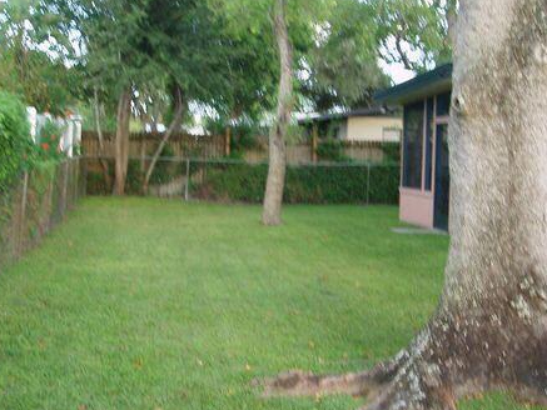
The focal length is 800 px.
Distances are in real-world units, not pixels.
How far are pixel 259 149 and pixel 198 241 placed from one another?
11.4m

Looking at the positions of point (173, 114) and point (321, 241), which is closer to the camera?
point (321, 241)

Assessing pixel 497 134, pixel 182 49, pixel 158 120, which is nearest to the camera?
pixel 497 134

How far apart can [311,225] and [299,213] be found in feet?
11.0

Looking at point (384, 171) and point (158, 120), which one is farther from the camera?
point (158, 120)

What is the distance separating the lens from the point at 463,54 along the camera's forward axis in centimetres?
519

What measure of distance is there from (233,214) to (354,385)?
1413 centimetres

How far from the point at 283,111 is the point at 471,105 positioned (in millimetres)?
11983

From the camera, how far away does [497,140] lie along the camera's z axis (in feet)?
16.6

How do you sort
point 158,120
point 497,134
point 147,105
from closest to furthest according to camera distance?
point 497,134
point 147,105
point 158,120

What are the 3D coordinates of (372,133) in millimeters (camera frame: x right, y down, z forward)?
(4022, -2930, 32473)

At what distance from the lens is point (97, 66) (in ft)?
68.8

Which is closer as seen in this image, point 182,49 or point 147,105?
point 182,49

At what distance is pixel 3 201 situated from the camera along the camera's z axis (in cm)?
825

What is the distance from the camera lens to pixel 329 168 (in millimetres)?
23941

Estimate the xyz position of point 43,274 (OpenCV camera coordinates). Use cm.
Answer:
(-270, 81, 939)

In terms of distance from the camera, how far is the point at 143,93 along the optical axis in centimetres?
2374

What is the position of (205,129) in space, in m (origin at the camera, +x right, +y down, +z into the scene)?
(-2.13, -2.38, 25.07)

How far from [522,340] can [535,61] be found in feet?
5.75

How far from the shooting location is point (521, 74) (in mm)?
4984

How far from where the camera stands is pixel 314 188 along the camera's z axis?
24.0 metres

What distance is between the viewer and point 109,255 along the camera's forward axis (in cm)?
1132

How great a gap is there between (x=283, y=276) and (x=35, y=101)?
7.96 meters
